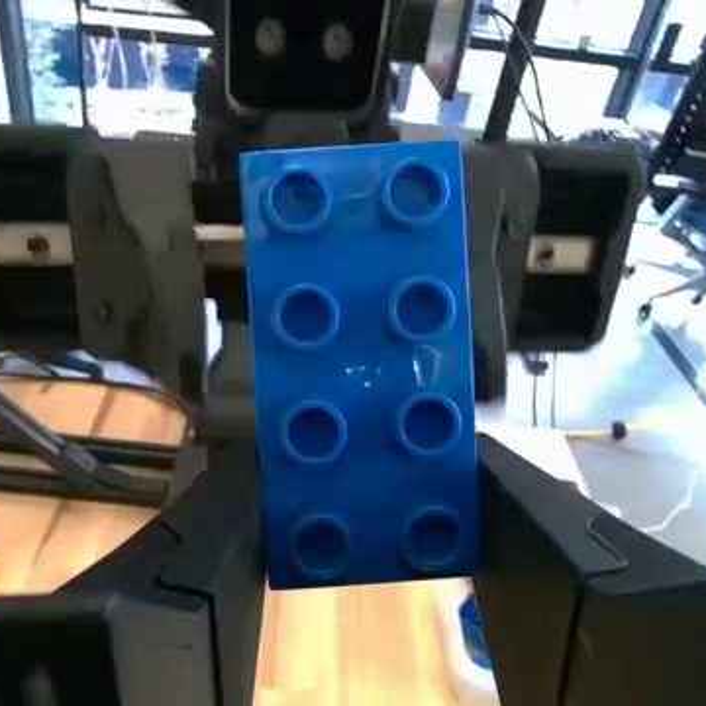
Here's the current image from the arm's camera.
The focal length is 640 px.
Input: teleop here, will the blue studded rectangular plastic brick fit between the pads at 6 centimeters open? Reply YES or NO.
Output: YES.
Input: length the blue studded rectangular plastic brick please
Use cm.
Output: Roughly 6.3 centimeters.
